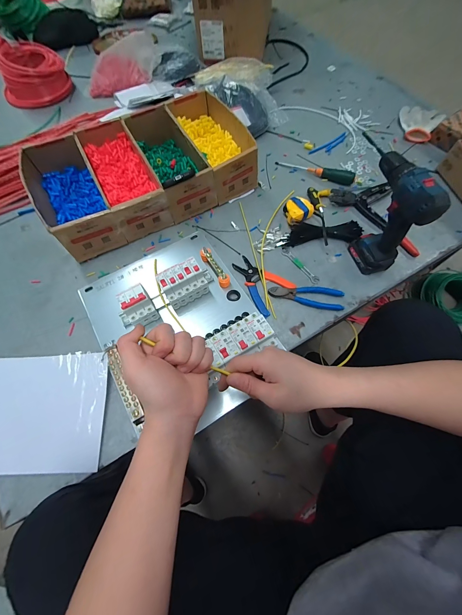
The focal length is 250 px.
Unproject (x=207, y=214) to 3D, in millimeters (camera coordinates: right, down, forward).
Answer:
(-65, -255, 693)

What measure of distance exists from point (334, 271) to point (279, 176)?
35.2 cm

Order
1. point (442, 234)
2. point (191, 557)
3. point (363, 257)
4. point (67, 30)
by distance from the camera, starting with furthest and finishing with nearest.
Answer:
point (67, 30) > point (442, 234) > point (363, 257) > point (191, 557)

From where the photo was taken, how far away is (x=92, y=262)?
637 millimetres

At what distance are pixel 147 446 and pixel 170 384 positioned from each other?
0.06m

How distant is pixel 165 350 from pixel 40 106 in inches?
49.12

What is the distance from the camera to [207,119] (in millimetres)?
771

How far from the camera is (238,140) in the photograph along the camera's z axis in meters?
0.71

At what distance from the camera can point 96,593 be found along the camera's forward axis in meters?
0.23

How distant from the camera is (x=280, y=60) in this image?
1.06 m

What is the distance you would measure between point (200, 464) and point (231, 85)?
1.21 meters

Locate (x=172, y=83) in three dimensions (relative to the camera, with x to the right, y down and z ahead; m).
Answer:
(-0.219, -0.845, 0.957)

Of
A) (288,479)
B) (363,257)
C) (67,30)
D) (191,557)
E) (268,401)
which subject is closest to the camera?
(268,401)

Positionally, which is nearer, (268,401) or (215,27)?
(268,401)

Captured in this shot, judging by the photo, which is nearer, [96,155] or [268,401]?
[268,401]

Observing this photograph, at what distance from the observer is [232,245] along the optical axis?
2.124 feet

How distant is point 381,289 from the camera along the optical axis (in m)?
0.59

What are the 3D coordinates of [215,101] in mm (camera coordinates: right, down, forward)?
(-43, -590, 727)

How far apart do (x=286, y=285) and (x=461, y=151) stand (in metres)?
0.62

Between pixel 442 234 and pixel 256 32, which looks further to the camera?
pixel 256 32

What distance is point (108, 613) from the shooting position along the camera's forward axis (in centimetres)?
22.0

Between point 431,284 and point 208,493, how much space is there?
113.5 centimetres

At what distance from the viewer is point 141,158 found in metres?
0.65
